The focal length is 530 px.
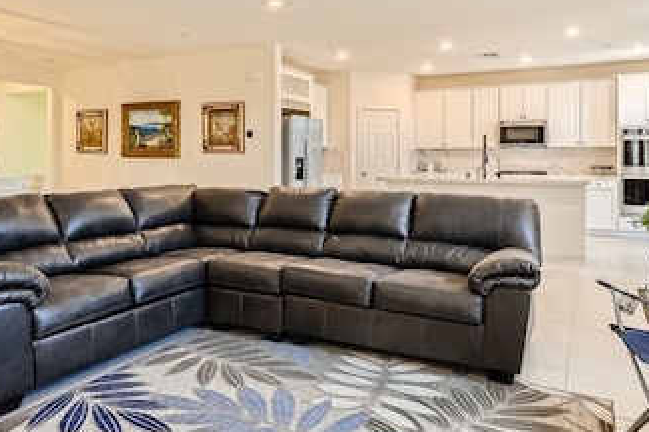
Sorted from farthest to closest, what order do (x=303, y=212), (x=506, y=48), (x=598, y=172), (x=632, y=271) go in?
(x=598, y=172) > (x=506, y=48) > (x=632, y=271) > (x=303, y=212)

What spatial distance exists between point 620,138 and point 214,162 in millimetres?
5896

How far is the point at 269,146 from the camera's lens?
670 cm

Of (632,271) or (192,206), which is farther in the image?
(632,271)

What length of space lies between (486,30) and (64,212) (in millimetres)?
4740

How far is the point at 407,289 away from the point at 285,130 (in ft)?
13.8

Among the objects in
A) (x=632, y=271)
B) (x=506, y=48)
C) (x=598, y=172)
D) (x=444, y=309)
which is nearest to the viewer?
(x=444, y=309)

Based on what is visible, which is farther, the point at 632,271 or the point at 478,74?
the point at 478,74

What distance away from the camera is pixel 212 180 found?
7.27 m

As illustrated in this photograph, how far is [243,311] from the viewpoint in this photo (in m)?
3.71

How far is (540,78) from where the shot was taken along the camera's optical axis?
841 centimetres

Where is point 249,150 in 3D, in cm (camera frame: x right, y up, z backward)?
(-97, 89, -689)

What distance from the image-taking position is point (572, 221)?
247 inches

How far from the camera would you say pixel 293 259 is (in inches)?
152

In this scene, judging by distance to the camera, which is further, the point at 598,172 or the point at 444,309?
the point at 598,172

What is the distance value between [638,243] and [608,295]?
325 cm

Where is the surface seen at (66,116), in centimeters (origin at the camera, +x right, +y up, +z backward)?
(-421, 166, -857)

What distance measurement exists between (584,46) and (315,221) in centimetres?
485

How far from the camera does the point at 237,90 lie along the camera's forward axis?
6.90m

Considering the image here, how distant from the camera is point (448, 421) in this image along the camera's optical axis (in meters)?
2.61

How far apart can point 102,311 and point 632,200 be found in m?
7.46

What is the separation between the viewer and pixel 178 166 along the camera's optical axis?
297 inches

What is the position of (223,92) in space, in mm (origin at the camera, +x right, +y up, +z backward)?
(-1350, 1683, -7013)
